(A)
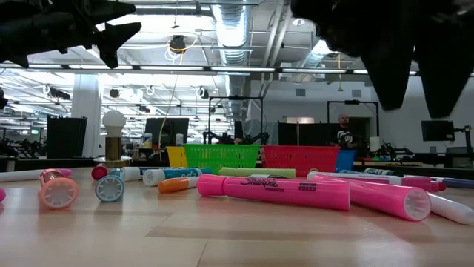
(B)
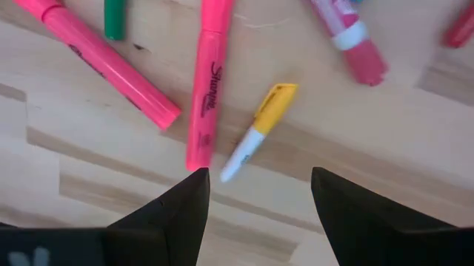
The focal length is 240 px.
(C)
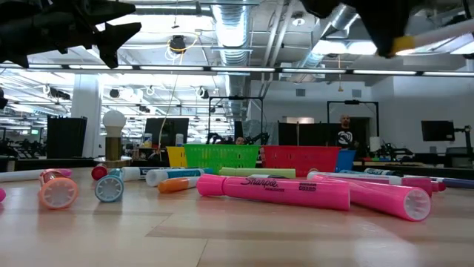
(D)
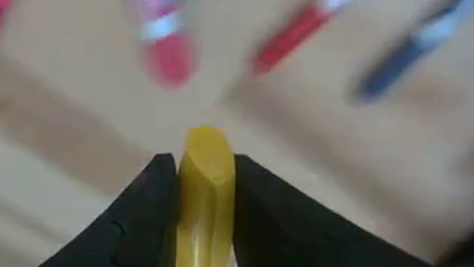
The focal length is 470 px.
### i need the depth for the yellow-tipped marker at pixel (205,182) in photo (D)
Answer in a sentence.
The camera is separated from the yellow-tipped marker at pixel (205,182) in photo (D) by 9.5 cm.

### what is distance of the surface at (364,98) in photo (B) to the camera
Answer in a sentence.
The range from the camera to the surface at (364,98) in photo (B) is 15.3 cm.

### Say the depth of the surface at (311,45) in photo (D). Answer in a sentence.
The range from the camera to the surface at (311,45) in photo (D) is 25.2 cm.

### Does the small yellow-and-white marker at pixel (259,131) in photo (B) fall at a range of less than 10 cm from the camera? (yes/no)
No

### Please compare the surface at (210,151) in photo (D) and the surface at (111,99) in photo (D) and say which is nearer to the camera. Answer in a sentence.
Of the surface at (210,151) in photo (D) and the surface at (111,99) in photo (D), the lower depth value goes to the surface at (210,151) in photo (D).

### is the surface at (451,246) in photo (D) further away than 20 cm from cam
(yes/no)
Yes

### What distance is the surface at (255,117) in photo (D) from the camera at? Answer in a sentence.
The range from the camera to the surface at (255,117) in photo (D) is 26.5 cm.

